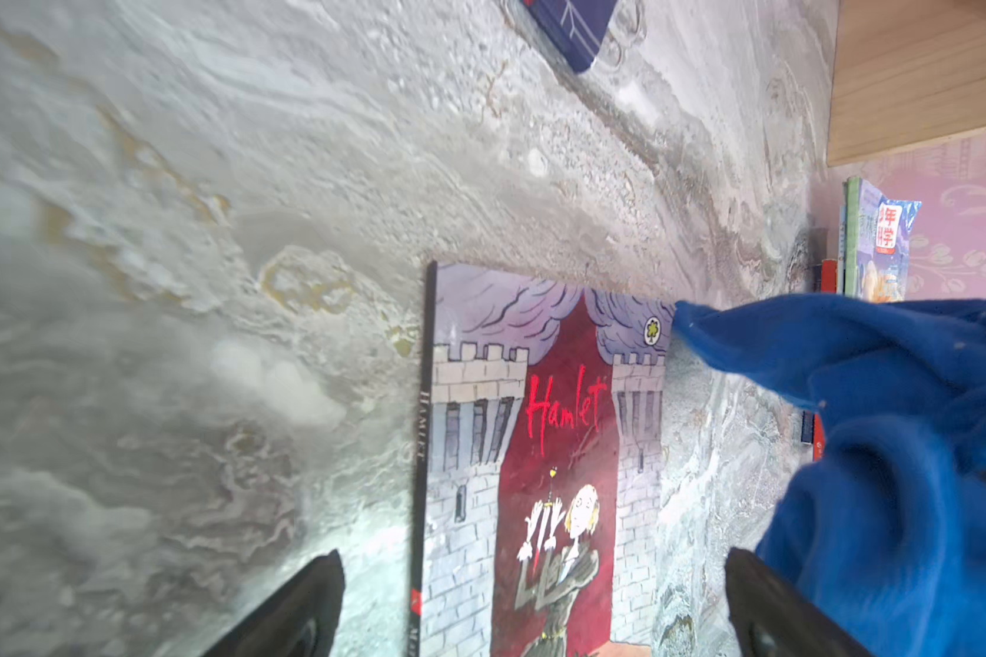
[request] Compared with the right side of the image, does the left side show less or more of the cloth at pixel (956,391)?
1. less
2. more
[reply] 1
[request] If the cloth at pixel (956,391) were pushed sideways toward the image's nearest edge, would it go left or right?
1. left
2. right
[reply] 2
